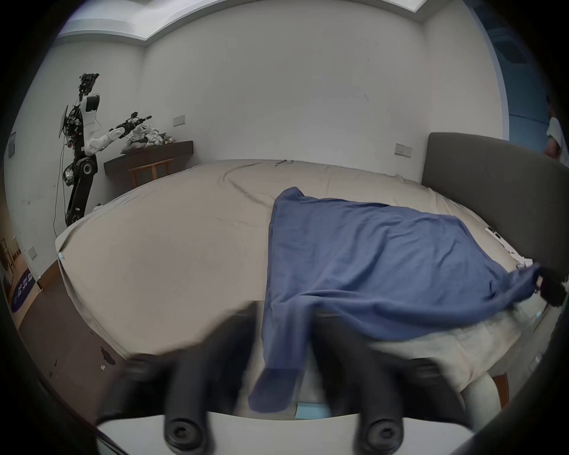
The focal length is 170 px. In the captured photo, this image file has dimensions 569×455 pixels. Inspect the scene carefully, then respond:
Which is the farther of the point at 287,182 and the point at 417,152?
the point at 417,152

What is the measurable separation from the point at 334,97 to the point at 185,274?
150.7cm

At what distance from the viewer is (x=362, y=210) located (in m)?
0.458

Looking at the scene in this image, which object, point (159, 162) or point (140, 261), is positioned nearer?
point (140, 261)

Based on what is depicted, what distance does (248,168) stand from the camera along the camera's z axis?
995 millimetres

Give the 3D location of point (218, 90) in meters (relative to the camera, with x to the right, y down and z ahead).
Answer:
(-0.611, -1.269, 1.127)

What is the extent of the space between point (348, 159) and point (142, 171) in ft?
5.748

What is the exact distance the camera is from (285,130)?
1260mm

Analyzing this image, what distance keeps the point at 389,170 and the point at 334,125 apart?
629mm

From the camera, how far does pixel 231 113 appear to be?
1.235 meters

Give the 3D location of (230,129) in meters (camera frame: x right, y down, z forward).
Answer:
(-0.497, -0.897, 1.313)

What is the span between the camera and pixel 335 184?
0.723 m

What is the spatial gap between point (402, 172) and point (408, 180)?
0.105m

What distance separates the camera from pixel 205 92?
1140mm

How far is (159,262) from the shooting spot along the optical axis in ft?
0.801

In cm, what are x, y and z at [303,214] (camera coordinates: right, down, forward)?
(4.6, -3.5, 41.4)

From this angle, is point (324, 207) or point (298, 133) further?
point (298, 133)

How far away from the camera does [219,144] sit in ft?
4.567

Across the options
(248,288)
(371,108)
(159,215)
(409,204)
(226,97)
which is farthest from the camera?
(226,97)

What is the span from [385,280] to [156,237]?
1.505 feet

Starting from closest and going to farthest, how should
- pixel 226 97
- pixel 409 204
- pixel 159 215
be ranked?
pixel 159 215
pixel 409 204
pixel 226 97

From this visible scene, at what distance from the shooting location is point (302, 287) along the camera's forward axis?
0.709 ft

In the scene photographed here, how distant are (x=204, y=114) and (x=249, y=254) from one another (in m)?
1.652
